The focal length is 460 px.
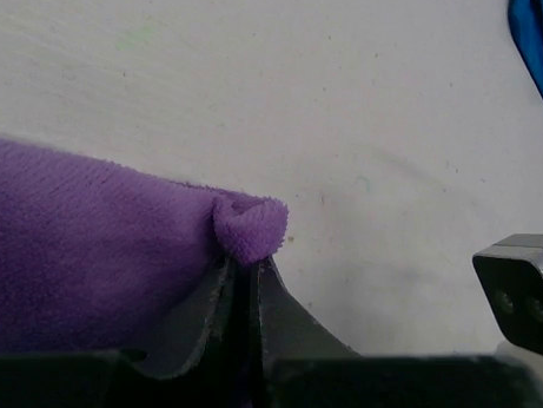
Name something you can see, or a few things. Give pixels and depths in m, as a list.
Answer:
- small soft purple microfibre towel [31, 241]: 0.129 m
- white table [243, 41]: 0.194 m

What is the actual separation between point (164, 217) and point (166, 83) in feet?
0.17

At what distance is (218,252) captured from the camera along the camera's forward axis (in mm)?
145

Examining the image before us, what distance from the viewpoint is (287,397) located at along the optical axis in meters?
0.03

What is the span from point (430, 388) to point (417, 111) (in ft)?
0.94

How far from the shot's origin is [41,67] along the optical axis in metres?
0.14

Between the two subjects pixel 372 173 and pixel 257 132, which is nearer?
pixel 257 132

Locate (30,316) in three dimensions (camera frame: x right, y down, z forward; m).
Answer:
(-0.068, 0.032, 0.130)

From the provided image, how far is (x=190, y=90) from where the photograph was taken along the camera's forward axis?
172 millimetres

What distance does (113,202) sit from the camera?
143mm

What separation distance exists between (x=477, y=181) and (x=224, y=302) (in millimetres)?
307

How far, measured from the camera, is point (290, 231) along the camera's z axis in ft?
0.67

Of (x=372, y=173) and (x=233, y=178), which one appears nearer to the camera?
(x=233, y=178)

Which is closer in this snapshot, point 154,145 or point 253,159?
point 154,145

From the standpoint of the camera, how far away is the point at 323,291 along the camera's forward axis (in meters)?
0.21

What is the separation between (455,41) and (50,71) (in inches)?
12.36

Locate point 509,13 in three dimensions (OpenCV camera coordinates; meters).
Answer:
(0.243, -0.194, 0.456)

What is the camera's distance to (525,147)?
1.460 ft
